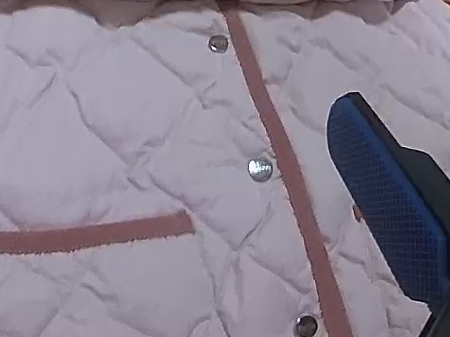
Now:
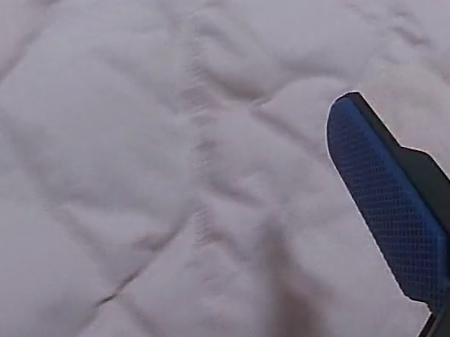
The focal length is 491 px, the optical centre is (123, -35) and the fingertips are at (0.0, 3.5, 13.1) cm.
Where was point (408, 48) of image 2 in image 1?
[97, 303]
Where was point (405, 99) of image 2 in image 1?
out of view
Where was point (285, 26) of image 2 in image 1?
out of view
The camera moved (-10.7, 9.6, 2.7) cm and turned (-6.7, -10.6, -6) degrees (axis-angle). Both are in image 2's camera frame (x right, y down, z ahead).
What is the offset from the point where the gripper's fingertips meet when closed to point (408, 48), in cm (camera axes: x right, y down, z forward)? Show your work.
Same point in image 1: (97, 303)
Lens distortion: too large to triangulate
Depth by eye: about 17.2 cm
Right of the camera: about 11.5 cm
Down from the camera: about 3.3 cm
Offset = (right, down, depth) - fingertips = (11.5, 3.3, 17.2) - (0.0, 3.5, 13.1) = (11.5, -0.2, 4.1) cm
If I closed now, would that point be between the fingertips? no
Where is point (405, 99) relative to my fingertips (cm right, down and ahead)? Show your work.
Same point in image 1: out of view, so can't triangulate
Depth by eye: about 15.7 cm
Right of the camera: about 10.6 cm
Down from the camera: about 5.0 cm
Offset = (right, down, depth) - fingertips = (10.6, 5.0, 15.7) - (0.0, 3.5, 13.1) = (10.6, 1.5, 2.6) cm
If I closed now, would that point be between the fingertips? no
